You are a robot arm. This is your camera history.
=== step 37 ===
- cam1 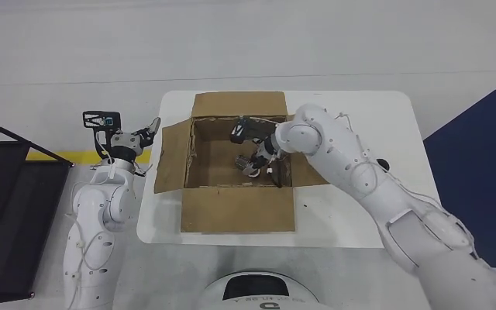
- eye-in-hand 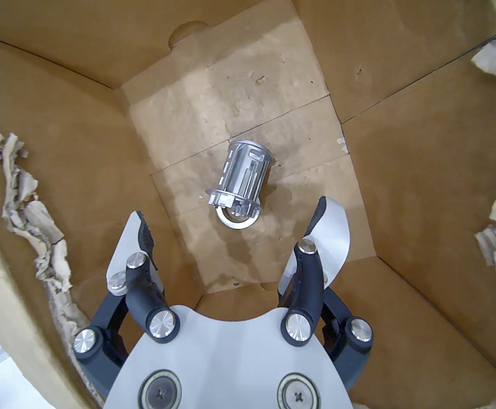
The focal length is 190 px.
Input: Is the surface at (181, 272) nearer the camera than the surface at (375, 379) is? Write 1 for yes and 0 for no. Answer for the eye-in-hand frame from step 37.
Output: 0
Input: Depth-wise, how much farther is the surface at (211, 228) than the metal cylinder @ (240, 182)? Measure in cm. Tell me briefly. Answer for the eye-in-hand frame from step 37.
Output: Around 6.5 cm deeper.
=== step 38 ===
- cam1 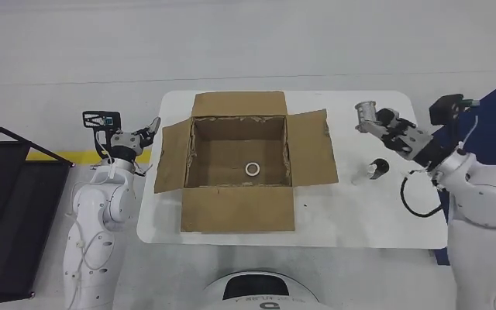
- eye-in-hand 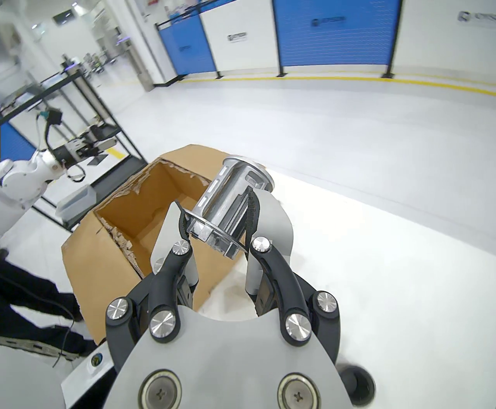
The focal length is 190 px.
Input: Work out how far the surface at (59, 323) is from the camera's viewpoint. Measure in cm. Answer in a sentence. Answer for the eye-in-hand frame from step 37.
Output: It's about 10.0 cm away.
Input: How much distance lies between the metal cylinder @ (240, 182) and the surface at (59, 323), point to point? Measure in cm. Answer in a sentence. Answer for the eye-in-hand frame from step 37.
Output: They're about 15.1 cm apart.
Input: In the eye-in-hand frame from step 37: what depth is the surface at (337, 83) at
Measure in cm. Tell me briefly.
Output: 15.6 cm, roughly.
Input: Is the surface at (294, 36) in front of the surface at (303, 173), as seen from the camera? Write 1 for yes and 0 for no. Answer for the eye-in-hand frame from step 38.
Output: 0
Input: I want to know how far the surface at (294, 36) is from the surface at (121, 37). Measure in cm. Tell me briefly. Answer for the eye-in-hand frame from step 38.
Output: Close to 372.0 cm.
